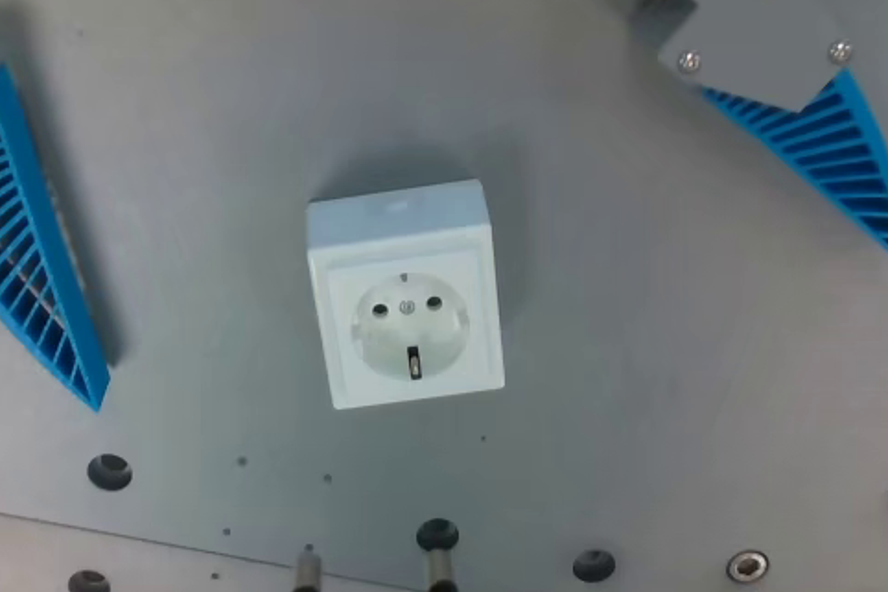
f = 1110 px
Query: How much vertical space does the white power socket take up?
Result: 5 centimetres
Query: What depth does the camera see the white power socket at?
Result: 37 centimetres
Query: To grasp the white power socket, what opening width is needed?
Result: 6 centimetres
